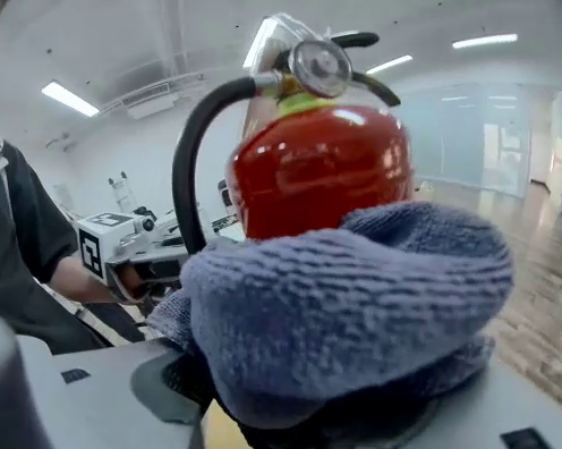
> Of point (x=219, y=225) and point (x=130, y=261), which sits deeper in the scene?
Point (x=219, y=225)
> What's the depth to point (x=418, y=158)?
~3.92 metres
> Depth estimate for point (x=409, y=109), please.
~3.63 metres
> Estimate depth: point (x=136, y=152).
~3.01 metres
